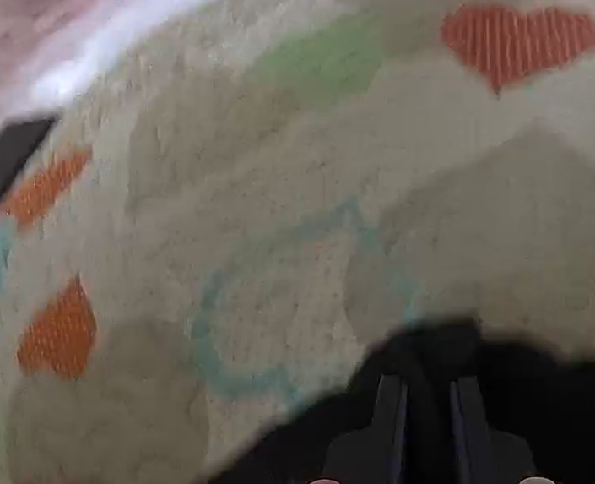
Operator: Need the farther of the quilt at pixel x=581, y=198 and the black pants at pixel x=581, y=410 from the camera.
Robot: the quilt
Operator: How far is the spot at pixel x=343, y=177 from where the picture was taken?
Robot: 0.223m
Operator: Which lies at a shorter distance from the camera: the spot at pixel x=37, y=106 or the spot at pixel x=67, y=229?
Robot: the spot at pixel x=67, y=229
Operator: the spot at pixel x=131, y=197 or the spot at pixel x=14, y=421 nearer to camera
Robot: the spot at pixel x=14, y=421
